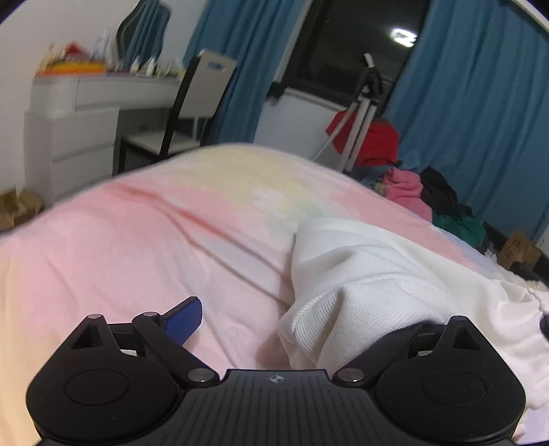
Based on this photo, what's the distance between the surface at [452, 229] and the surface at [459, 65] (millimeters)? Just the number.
1124
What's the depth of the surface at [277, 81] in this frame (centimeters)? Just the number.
166.9
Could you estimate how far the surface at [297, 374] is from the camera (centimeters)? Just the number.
6.2
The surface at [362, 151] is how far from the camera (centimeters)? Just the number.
132.2
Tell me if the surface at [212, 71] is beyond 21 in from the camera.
Yes
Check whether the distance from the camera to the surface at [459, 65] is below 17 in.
No
